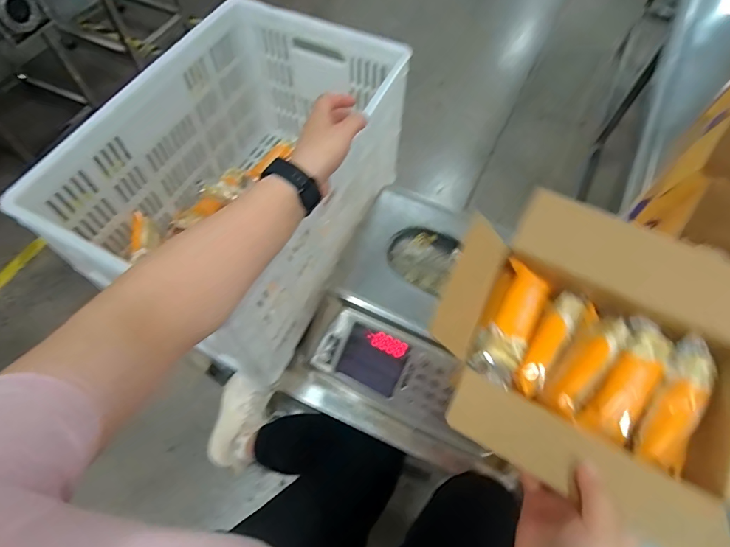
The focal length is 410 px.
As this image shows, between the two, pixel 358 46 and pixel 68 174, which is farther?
pixel 358 46

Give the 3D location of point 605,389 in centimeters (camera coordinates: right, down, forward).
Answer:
(22.3, 10.8, 39.4)

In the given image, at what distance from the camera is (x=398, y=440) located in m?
0.612

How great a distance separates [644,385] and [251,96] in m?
0.707

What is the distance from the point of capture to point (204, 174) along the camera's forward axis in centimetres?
70.9

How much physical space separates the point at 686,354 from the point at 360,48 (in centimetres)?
53.8

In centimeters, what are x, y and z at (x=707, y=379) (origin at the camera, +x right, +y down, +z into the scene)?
(29.9, 9.3, 37.4)

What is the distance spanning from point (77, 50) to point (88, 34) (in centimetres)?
8.6

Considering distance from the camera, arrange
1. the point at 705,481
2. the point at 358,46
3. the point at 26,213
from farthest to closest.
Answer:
the point at 358,46 → the point at 26,213 → the point at 705,481

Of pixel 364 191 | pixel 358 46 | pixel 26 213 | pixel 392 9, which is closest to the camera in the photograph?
pixel 26 213

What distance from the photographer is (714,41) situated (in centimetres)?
151.8

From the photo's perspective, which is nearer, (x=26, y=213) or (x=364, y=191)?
(x=26, y=213)

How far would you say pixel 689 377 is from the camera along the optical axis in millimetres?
379

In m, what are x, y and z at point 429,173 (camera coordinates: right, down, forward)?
(0.232, -0.368, 1.524)

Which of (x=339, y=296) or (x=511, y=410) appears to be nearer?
(x=511, y=410)

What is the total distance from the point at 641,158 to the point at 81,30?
208.9 centimetres

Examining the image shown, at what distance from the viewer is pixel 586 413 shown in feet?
1.273

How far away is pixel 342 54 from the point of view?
60.7 cm

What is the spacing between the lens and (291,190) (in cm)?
37.6

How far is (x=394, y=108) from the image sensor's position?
0.621m

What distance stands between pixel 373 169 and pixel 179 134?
30.8 centimetres

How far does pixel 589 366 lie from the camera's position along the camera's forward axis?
0.395 meters

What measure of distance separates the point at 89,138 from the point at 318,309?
1.241ft
